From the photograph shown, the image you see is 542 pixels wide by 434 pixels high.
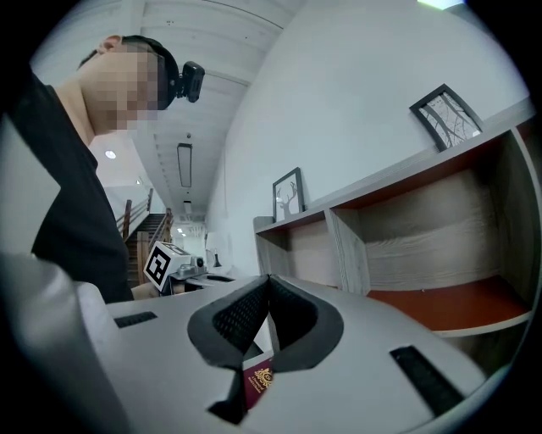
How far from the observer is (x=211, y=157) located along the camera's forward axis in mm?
2115

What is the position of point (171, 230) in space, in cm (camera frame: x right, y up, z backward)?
(-317.6, -49.9, -346.3)

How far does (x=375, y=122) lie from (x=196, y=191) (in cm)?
365.6

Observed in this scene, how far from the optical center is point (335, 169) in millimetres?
334

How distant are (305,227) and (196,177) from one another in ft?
9.534

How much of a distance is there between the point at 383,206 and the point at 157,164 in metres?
2.966

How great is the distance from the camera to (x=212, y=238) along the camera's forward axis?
1.250m

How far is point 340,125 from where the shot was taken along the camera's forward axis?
30.6 cm

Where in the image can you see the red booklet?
[258, 379]

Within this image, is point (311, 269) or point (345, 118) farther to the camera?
point (311, 269)

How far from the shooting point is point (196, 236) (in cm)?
380.3

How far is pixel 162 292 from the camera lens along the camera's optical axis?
0.146 meters

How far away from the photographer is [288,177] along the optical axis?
0.492 metres

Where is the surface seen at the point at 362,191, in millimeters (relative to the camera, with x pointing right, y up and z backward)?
(135, 34, -164)

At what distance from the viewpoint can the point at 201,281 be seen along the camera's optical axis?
0.580 feet

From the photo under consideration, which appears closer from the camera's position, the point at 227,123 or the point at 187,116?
the point at 187,116

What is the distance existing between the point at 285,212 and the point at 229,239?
39.41 inches

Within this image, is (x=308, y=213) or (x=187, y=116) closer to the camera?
(x=308, y=213)
